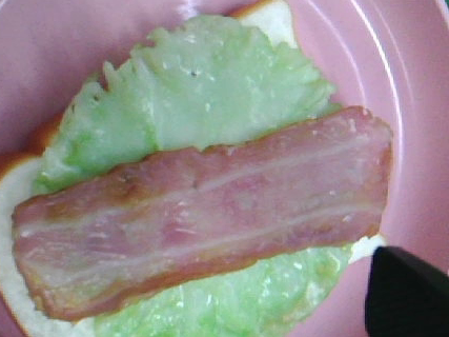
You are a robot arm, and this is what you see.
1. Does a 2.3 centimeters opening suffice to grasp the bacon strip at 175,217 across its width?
No
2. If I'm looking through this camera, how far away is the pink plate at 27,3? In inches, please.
6.5 inches
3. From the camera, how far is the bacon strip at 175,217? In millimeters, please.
168 millimeters
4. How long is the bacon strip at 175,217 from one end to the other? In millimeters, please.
136 millimeters
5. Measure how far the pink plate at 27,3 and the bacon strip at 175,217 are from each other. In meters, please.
0.083 meters
